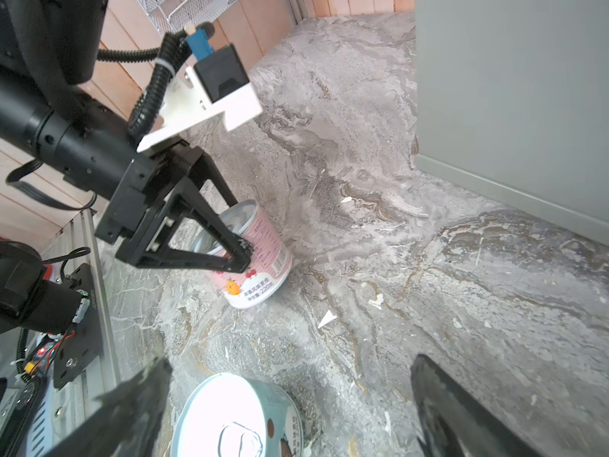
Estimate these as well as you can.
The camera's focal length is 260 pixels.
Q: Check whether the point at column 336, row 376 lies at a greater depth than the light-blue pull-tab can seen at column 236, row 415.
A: yes
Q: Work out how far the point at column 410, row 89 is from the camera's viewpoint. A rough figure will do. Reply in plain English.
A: Looks like 37 centimeters.
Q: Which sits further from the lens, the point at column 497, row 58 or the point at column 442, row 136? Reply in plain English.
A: The farther one is the point at column 442, row 136.
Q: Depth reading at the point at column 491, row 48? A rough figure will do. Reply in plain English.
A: Close to 16 centimeters.
